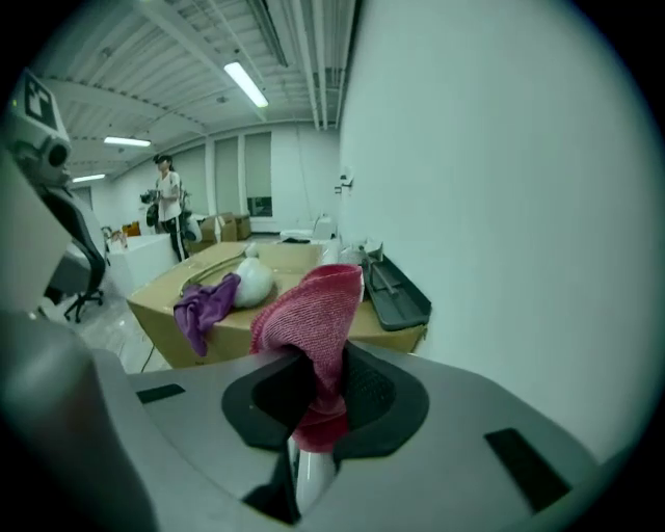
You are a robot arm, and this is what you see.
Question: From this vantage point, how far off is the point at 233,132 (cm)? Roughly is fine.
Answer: 289 cm from the camera.

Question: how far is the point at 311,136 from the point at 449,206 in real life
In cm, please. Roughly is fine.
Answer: Estimated: 402 cm.

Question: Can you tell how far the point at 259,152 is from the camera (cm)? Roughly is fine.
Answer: Maybe 317 cm.

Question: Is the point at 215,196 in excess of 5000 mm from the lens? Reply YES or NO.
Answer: NO.

